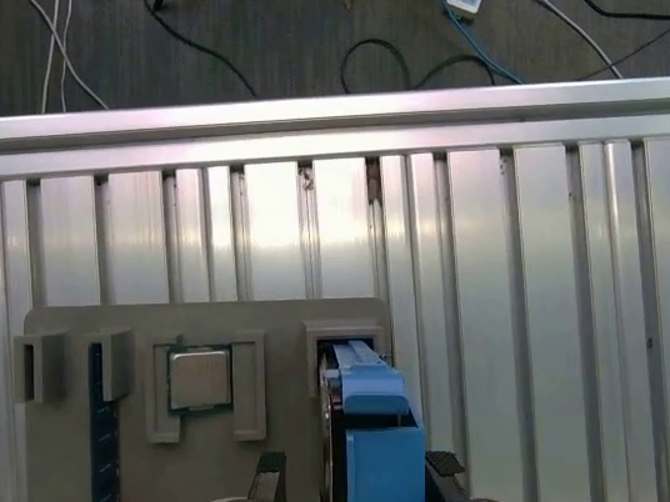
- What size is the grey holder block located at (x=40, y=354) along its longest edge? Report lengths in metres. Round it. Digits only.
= 0.04
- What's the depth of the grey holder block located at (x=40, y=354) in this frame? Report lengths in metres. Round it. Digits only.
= 0.26
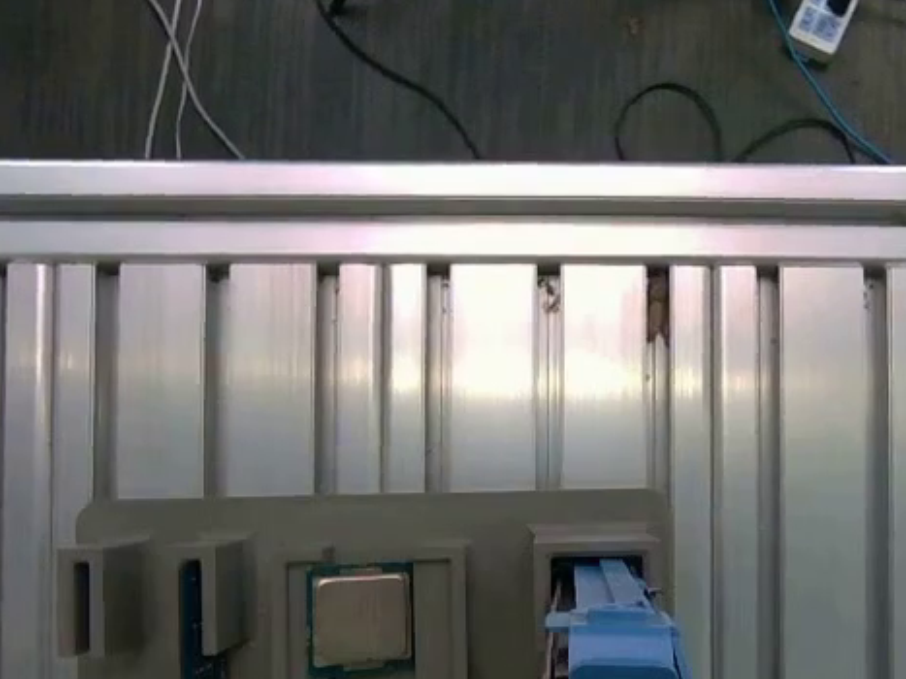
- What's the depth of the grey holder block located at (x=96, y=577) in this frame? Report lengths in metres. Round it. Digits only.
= 0.25
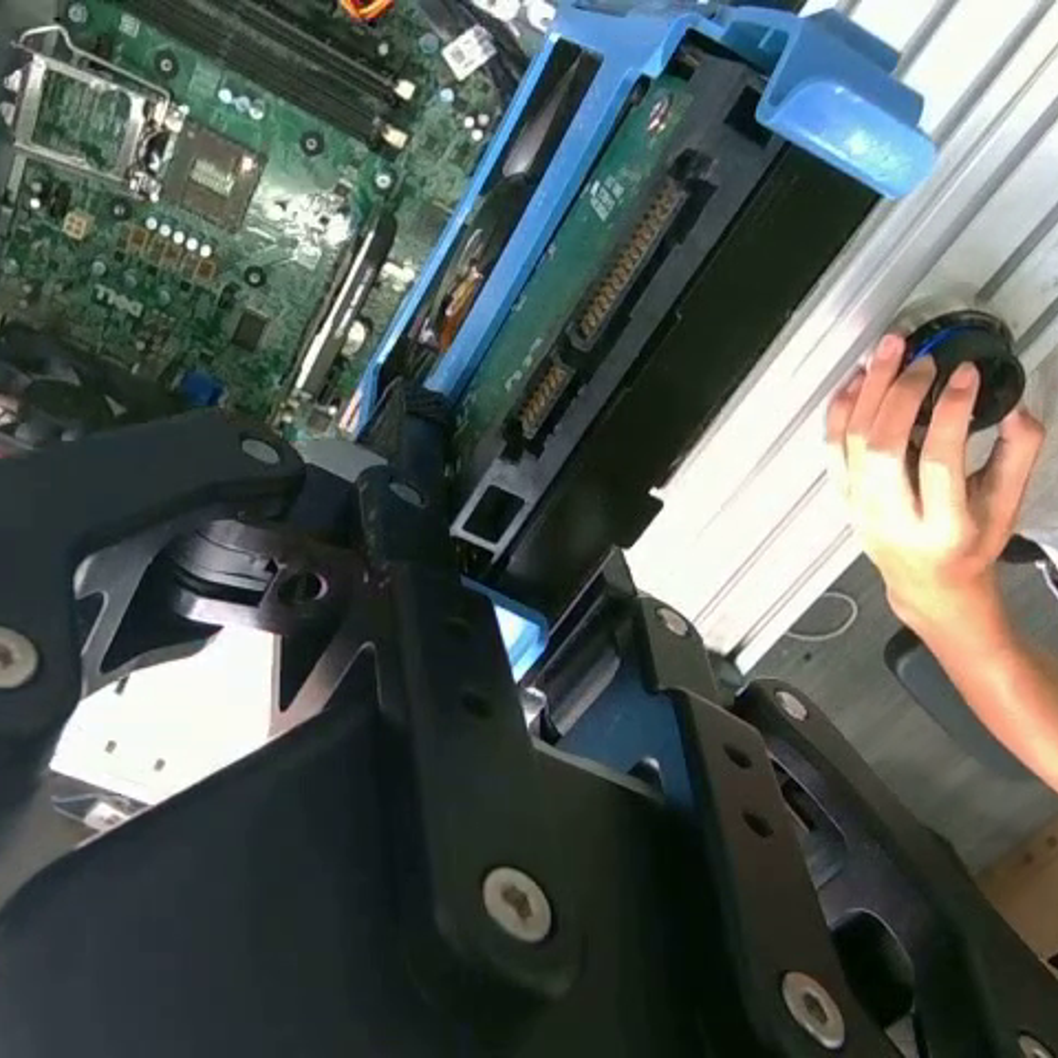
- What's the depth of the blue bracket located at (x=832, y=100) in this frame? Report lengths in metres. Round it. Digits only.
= 0.09
